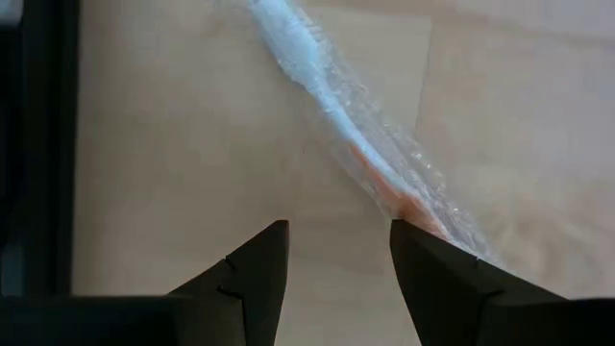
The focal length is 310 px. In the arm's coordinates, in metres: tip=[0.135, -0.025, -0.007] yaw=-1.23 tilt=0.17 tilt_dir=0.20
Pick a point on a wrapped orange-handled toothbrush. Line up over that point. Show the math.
Wrapped orange-handled toothbrush: at (384, 178)
Spot straight below the gripper: (334, 217)
Offset right in the picture: about 0.019 m
Offset up in the picture: about 0.017 m
Picture right, in the arm's axes = (cos(yaw), sin(yaw)) = (cos(-1.23), sin(-1.23)) = (0.334, -0.942)
Picture up, in the arm's axes = (-sin(yaw), cos(yaw)) = (0.942, 0.334)
Move = offset right * picture right + offset up * picture up = 0.019 * (0.334, -0.942) + 0.017 * (0.942, 0.334) = (0.022, -0.012) m
Target = tip + move = (0.135, -0.025) + (0.022, -0.012) = (0.157, -0.037) m
Distance to move = sqrt(0.022^2 + (-0.012)^2) = 0.025 m
Lined up to begin with (within 0.02 m)? 0.025 >= 0.02, so no
